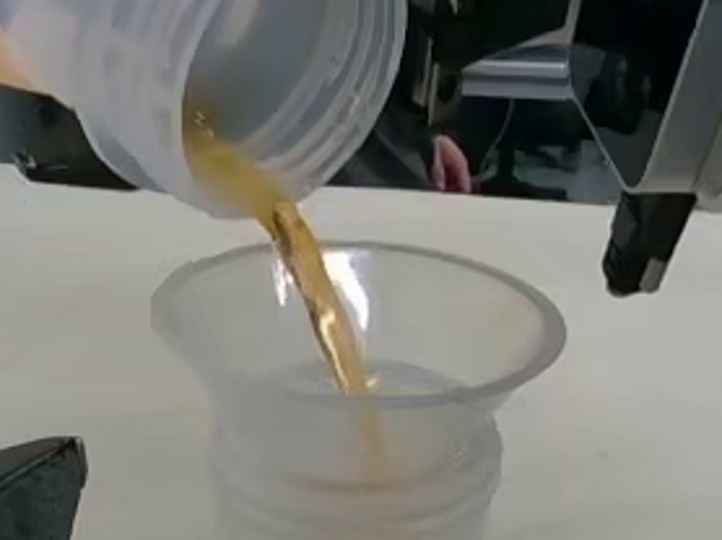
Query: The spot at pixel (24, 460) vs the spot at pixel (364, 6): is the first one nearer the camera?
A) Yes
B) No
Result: A
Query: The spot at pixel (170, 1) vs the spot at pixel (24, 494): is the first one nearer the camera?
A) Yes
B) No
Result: B
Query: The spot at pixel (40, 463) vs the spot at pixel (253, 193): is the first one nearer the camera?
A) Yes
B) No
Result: A
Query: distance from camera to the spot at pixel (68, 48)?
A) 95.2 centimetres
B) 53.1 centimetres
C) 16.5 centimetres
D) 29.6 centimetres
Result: C
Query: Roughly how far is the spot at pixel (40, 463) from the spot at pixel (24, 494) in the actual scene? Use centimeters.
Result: 0.6 centimetres
